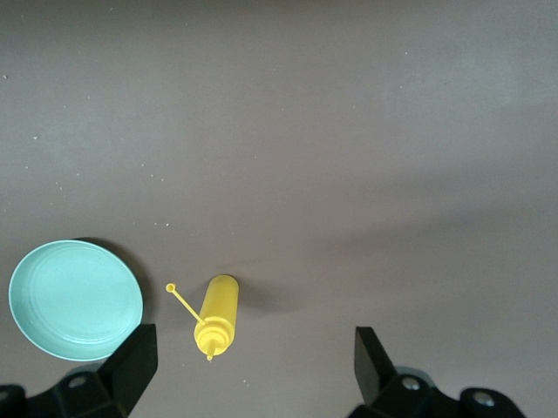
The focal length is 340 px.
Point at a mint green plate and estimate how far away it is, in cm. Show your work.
Pixel: (76, 305)
Opposite edges: (33, 343), (114, 255)
Span in the image = √((114 − 33)² + (343 − 255)²) = 120 px
Actual span ≈ 19.3 cm
Distance from the camera = focal length × actual span / span in the image = 340 × 19.3 / 120 = 54.7 cm
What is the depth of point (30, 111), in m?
0.48
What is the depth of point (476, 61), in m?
0.48
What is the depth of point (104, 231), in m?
0.51
